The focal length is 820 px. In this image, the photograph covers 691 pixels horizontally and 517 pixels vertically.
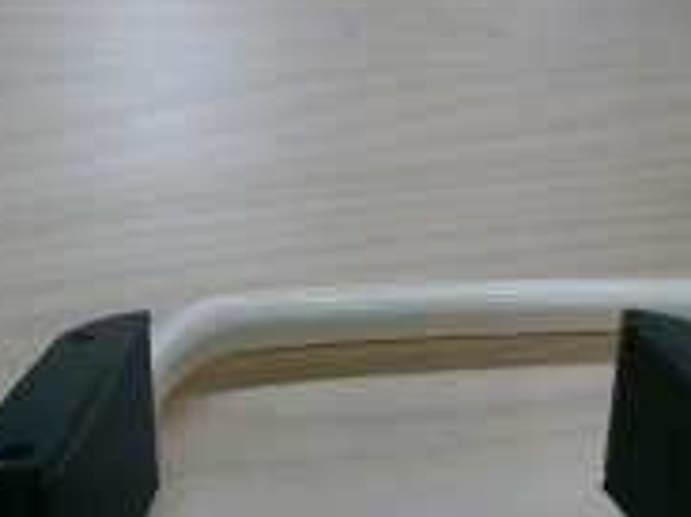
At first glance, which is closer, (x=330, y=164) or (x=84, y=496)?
(x=84, y=496)

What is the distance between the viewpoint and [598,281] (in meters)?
0.186

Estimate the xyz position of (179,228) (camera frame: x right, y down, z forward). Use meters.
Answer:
(-0.039, -0.007, 0.190)

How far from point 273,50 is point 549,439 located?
140 mm

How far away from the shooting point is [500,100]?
24.3 centimetres

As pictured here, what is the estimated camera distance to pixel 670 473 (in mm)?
90

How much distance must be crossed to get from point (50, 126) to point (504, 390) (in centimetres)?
12.9

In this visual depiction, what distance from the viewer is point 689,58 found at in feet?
0.903

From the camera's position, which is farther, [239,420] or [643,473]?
[239,420]

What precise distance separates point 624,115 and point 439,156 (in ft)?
0.213

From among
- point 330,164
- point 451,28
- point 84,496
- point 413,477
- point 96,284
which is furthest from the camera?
point 451,28

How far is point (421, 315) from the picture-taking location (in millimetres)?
173

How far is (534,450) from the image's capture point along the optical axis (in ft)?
0.534

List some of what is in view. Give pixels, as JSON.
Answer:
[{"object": "ring", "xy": [466, 311]}]

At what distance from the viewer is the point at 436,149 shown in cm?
22.4

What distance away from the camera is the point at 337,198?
205mm

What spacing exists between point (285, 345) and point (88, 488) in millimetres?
94

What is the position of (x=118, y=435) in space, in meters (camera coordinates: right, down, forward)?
(-0.024, 0.019, 0.085)
